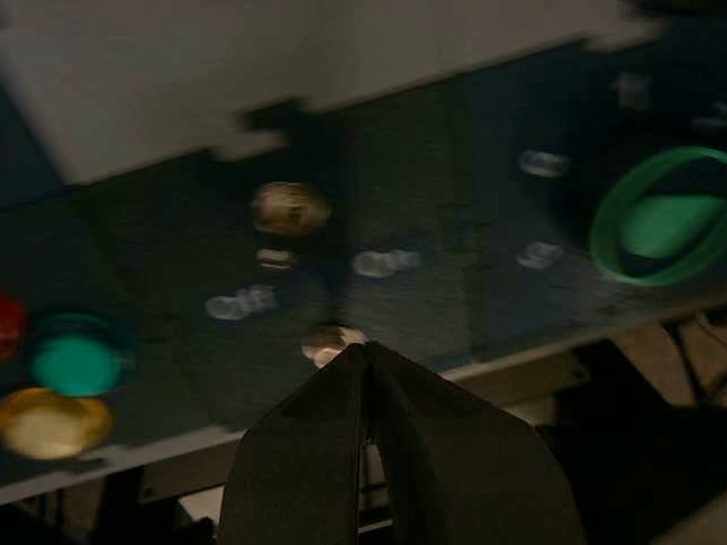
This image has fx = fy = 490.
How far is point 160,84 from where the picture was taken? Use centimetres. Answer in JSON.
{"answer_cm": 11.3}
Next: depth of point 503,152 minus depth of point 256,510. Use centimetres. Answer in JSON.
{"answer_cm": 7.5}
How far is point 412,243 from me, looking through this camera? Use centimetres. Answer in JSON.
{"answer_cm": 15.3}
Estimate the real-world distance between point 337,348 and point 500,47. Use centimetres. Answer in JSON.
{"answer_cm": 10.0}
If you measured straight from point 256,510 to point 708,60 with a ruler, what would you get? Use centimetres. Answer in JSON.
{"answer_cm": 16.1}
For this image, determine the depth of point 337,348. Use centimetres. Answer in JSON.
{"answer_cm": 16.3}
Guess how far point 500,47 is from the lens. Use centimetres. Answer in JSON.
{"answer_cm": 12.7}
